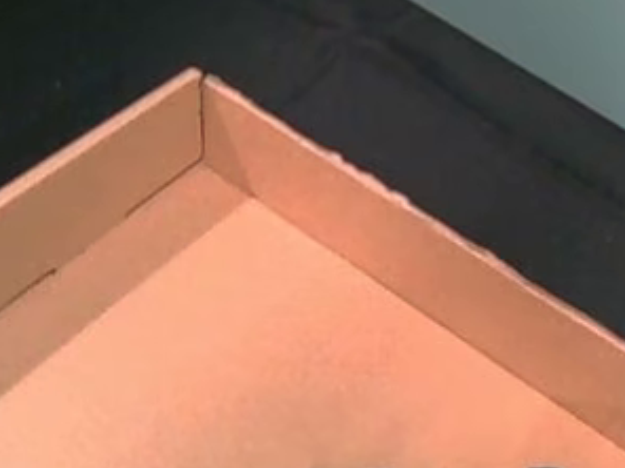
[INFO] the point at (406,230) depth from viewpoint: 25.2 cm
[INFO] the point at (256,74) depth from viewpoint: 33.2 cm
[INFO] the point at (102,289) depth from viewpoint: 26.2 cm
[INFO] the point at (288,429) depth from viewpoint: 24.0 cm
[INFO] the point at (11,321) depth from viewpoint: 25.2 cm
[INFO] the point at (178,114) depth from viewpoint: 27.3 cm
